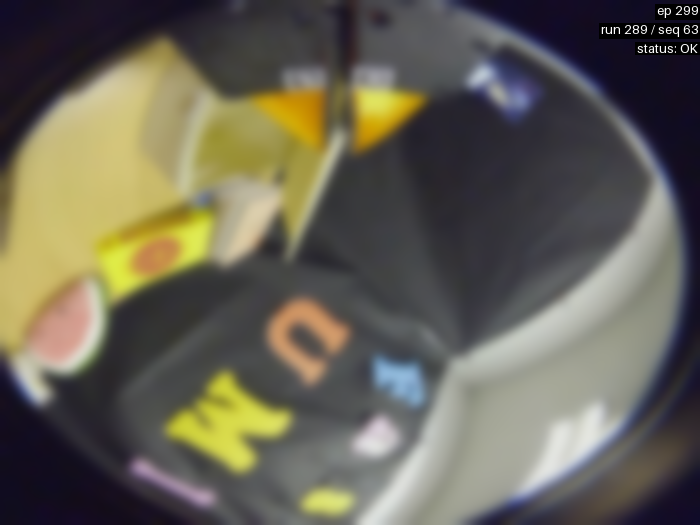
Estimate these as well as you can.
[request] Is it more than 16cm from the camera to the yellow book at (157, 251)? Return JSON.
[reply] {"answer": true}
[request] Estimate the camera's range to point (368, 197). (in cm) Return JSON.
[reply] {"answer_cm": 101.5}
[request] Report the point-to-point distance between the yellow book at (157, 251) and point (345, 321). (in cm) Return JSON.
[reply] {"answer_cm": 80.9}
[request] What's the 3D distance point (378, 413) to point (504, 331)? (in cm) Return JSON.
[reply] {"answer_cm": 85.3}
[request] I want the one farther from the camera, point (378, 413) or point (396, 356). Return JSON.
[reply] {"answer": "point (396, 356)"}
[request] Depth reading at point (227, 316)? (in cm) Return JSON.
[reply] {"answer_cm": 70.5}
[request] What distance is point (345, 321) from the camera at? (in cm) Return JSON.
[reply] {"answer_cm": 100.5}
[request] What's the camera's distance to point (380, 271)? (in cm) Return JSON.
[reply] {"answer_cm": 115.4}
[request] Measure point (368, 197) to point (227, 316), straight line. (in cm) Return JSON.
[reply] {"answer_cm": 80.7}
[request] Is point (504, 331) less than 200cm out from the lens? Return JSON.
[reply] {"answer": true}
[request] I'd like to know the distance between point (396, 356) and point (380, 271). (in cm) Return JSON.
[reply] {"answer_cm": 49.2}
